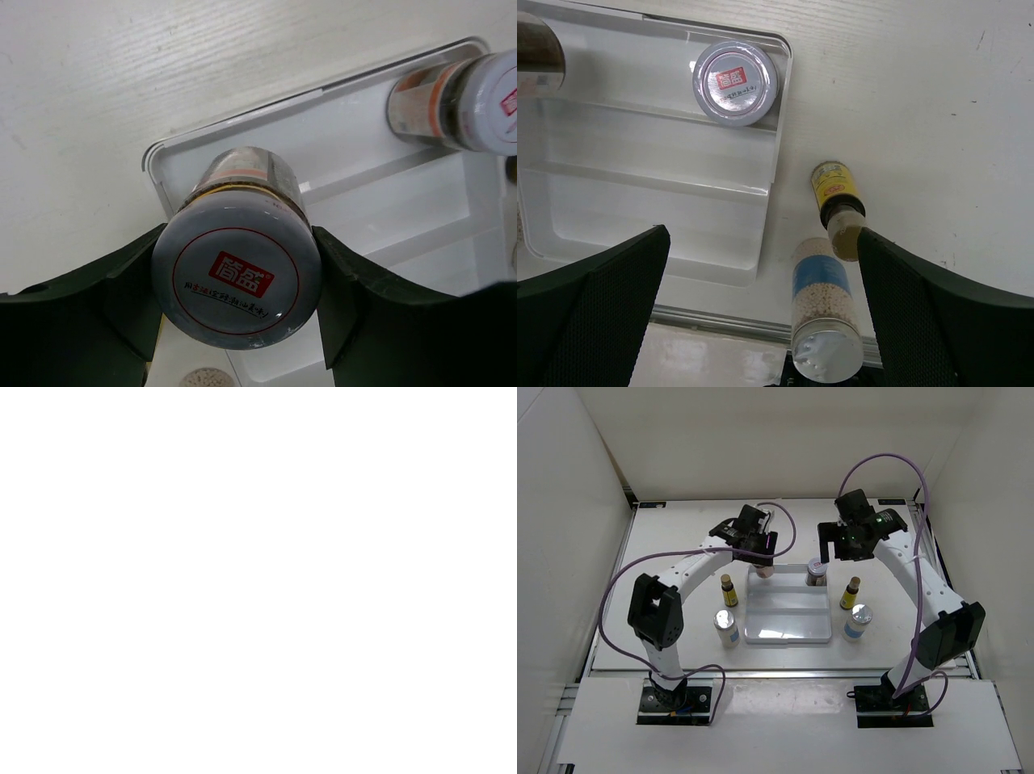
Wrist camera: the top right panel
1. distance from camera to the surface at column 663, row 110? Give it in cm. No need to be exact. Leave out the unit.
33
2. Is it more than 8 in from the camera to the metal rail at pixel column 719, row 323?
yes
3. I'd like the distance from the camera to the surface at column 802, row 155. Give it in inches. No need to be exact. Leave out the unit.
14
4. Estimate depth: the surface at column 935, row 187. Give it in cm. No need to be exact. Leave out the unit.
35
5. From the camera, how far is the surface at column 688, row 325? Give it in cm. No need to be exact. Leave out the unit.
44
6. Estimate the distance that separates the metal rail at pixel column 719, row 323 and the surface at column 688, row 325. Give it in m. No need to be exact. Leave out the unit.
0.05
